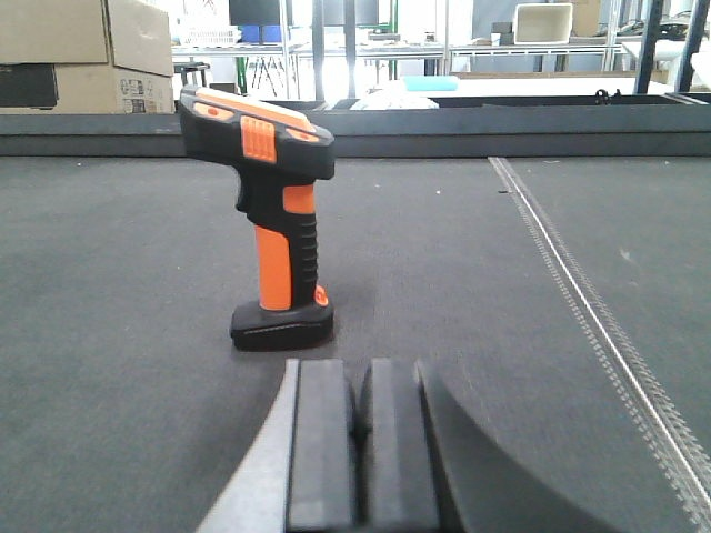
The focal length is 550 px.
Query: Give the depth of the scanner gun @ (x=272, y=212) relative to the camera. (in cm)
Result: 38.3
Query: Distance between the scanner gun @ (x=272, y=212) and pixel (x=222, y=113) please
(in cm)
Result: 7.5
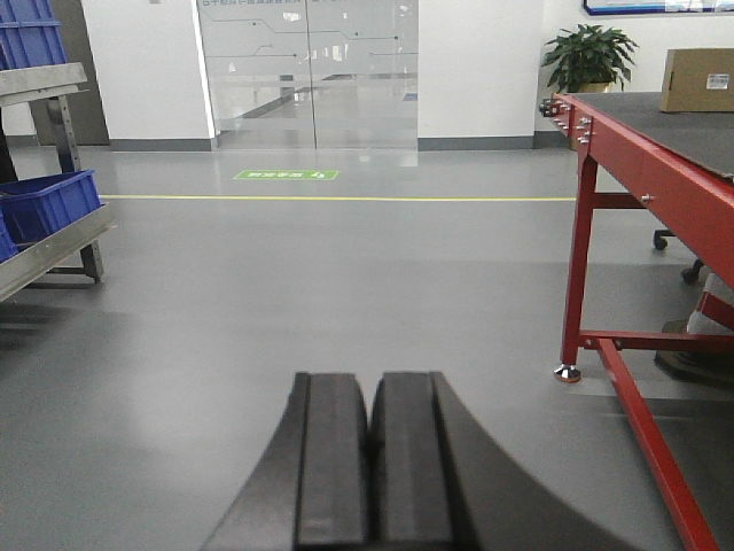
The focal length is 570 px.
Query: Give the depth of the red-framed table @ (x=654, y=172) relative to the camera. (in cm)
Result: 99.9
Query: Distance between the brown cardboard package @ (x=696, y=78) and the red-framed table @ (x=654, y=172) please
(in cm)
Result: 59.6
